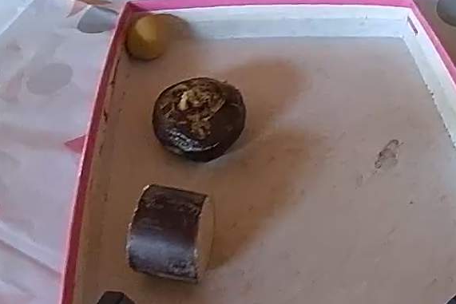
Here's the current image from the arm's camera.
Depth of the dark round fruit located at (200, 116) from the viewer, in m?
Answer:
About 0.228m
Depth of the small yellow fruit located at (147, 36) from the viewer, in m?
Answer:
About 0.273m
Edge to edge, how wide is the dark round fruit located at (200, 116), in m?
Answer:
About 0.045m
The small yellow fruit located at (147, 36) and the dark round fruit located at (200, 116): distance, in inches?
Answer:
About 3.2in
